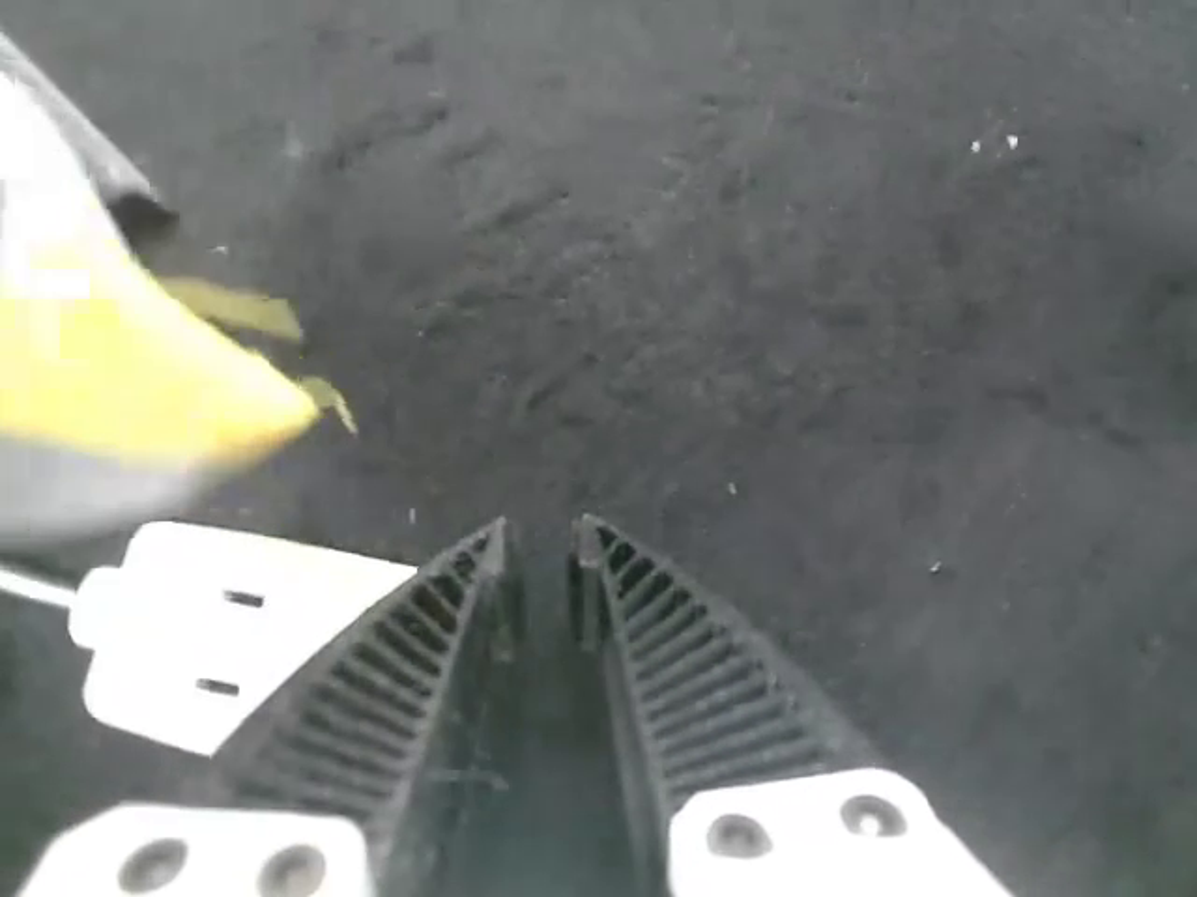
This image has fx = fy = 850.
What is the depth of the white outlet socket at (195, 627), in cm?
12.7
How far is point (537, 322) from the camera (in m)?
0.147
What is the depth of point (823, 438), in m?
0.145
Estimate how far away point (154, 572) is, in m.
0.132
